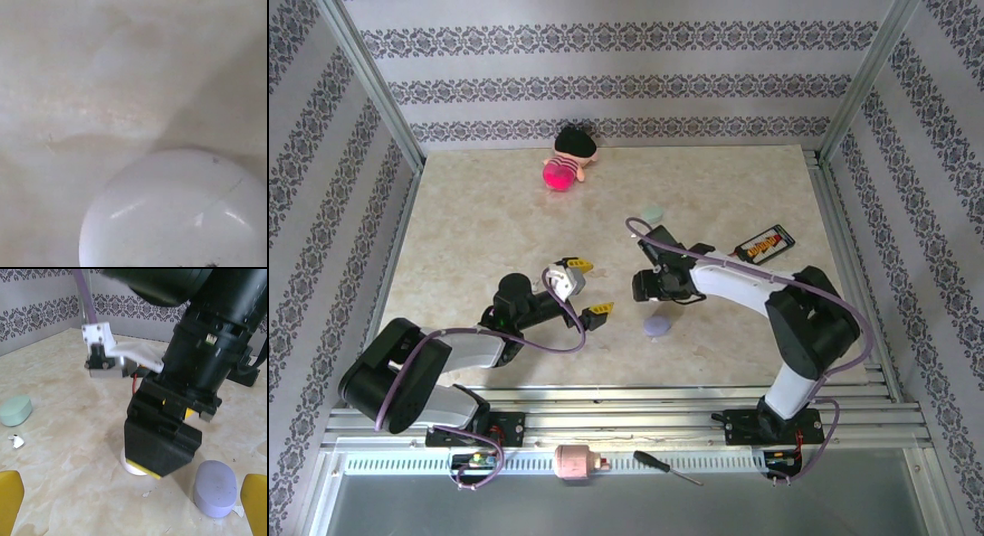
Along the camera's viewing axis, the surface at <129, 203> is 10 centimeters out.
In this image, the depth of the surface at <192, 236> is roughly 10 centimeters.
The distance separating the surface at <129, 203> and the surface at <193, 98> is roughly 3 centimeters.
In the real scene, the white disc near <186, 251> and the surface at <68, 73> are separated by 6 centimeters, point to point.
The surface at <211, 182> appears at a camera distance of 10 centimeters.
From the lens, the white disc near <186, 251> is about 10 centimeters away.
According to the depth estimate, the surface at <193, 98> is 12 centimeters from the camera.
